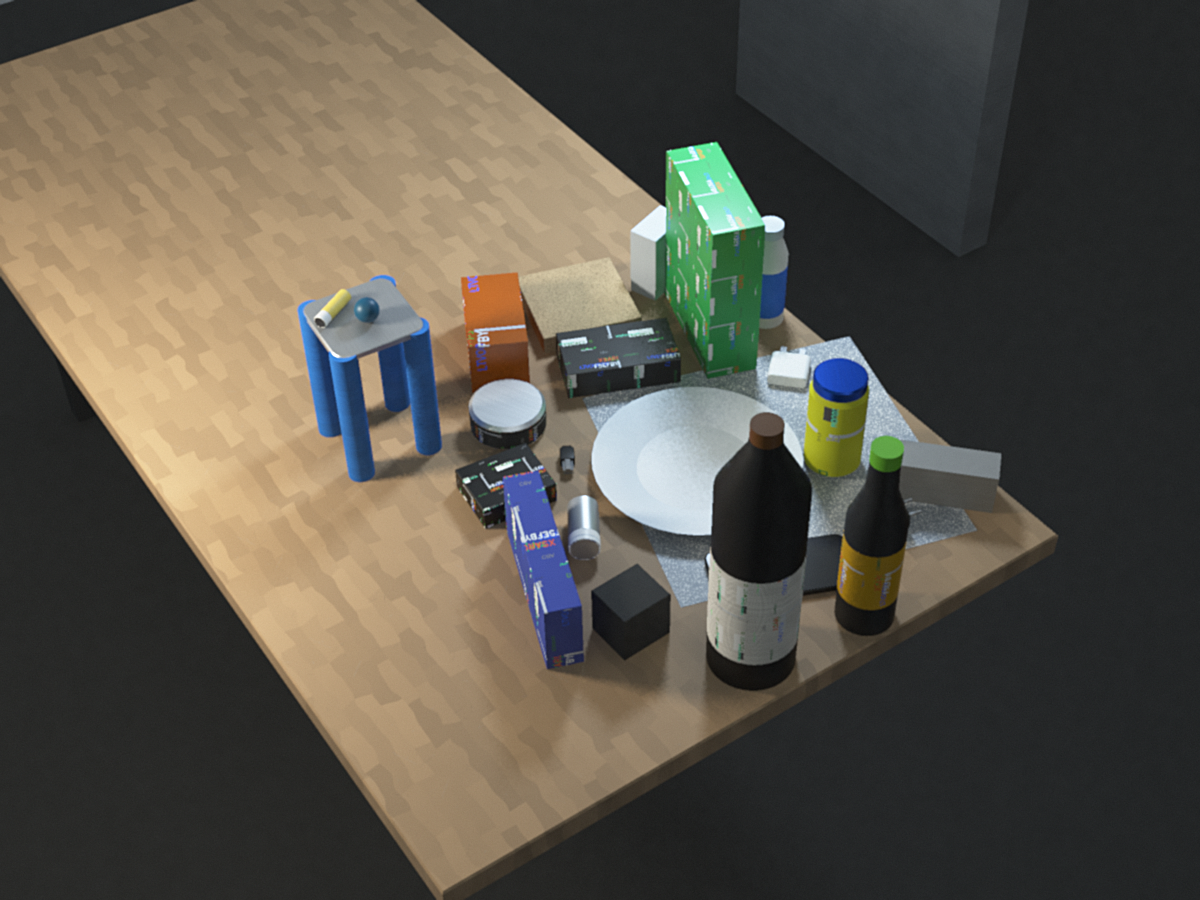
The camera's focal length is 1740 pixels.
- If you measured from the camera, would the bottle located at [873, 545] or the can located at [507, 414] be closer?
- the bottle
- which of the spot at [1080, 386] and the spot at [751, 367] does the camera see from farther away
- the spot at [1080, 386]
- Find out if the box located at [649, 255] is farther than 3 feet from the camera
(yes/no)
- yes
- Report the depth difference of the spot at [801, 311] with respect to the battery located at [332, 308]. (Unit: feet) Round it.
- 5 feet
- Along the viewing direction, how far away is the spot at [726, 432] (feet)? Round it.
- 6 feet
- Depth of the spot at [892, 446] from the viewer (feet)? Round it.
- 5 feet
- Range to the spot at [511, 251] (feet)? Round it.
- 7 feet
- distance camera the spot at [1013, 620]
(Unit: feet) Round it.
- 9 feet
